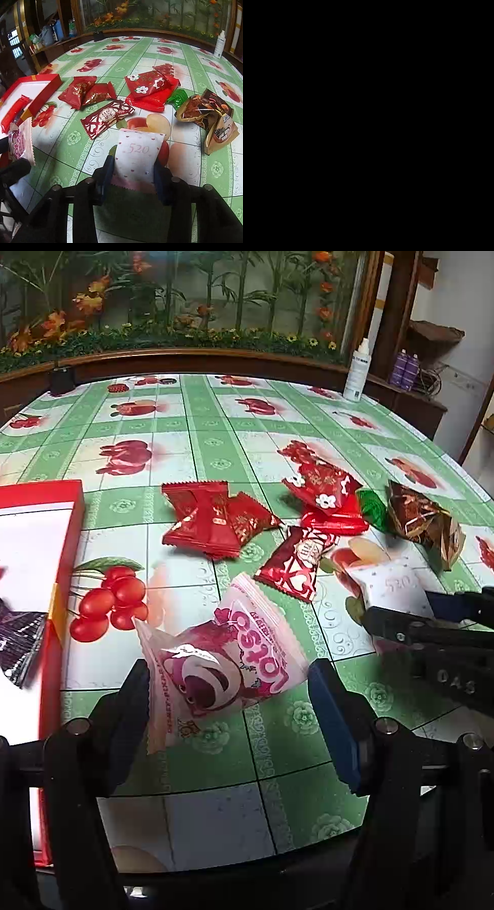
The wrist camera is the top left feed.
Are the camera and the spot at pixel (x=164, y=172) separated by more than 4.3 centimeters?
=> Yes.
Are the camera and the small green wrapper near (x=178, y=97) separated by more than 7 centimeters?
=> Yes.
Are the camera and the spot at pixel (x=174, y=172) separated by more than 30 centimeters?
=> No.
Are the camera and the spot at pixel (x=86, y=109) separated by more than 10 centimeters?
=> Yes.
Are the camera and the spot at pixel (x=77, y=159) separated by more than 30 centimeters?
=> No.
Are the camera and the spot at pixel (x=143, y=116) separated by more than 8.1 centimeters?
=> Yes.
